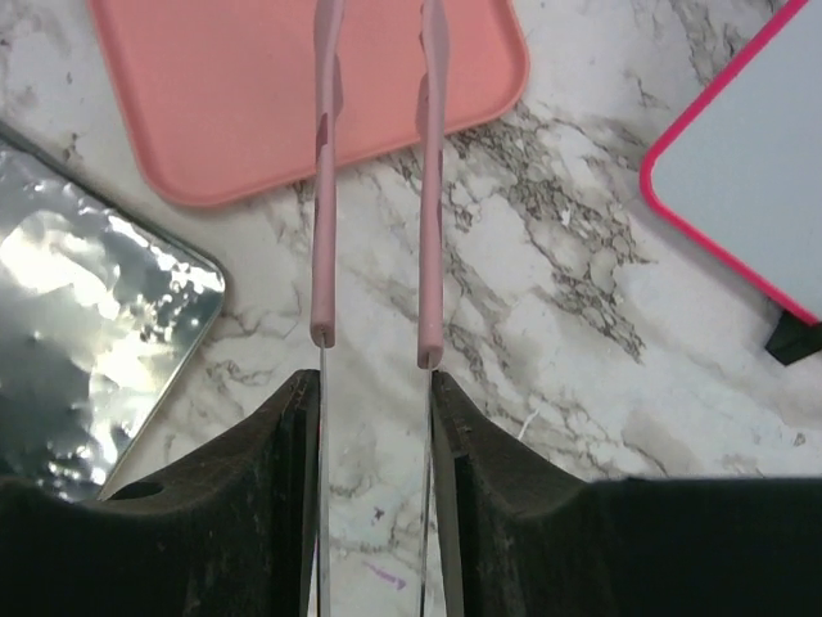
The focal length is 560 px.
The TCP must translate sideways to align with the pink tray at x=209, y=61, by 10 centimetres left.
The approach-axis offset between the TCP and the pink tray at x=209, y=61 is 22 centimetres.
The side of the gripper that the whiteboard at x=791, y=167 is on is the right.
Along where the gripper points, the separation between its tips and the whiteboard at x=791, y=167 is 14 centimetres.
